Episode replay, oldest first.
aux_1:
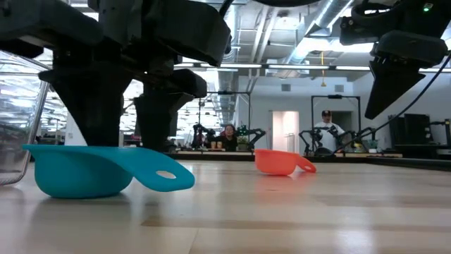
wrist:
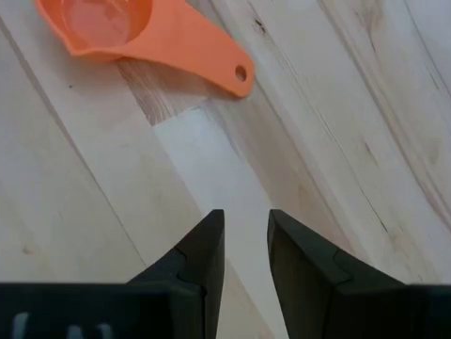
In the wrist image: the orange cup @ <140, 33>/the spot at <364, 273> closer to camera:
spot at <364, 273>
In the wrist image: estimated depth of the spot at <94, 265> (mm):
169
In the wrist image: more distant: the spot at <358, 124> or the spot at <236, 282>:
spot at <358, 124>
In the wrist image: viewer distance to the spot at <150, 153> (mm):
184
